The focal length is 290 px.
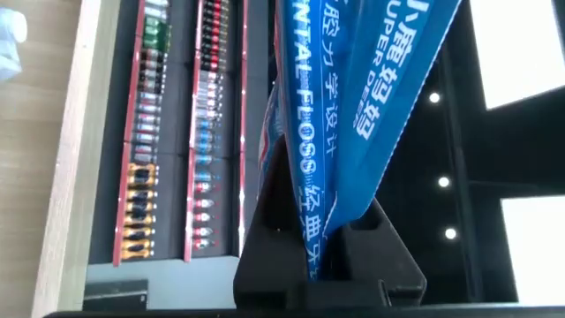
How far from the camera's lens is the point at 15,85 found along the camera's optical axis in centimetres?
54.8

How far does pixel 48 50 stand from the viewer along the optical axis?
0.583 metres

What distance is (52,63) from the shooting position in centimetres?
58.6

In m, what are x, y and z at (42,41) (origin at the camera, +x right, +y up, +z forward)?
(-0.482, 0.235, 0.580)

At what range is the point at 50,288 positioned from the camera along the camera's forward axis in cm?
35.6

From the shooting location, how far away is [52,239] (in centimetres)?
36.8

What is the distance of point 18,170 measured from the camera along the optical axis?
53.1 centimetres

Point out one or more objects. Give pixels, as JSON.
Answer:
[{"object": "blue packet", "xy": [353, 97]}]

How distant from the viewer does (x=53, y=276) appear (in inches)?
14.08

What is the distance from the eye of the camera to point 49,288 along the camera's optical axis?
35.6 centimetres

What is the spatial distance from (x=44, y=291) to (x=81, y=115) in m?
0.235

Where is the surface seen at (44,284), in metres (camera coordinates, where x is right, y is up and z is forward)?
(-0.293, -0.158, 0.355)

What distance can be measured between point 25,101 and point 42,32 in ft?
0.493
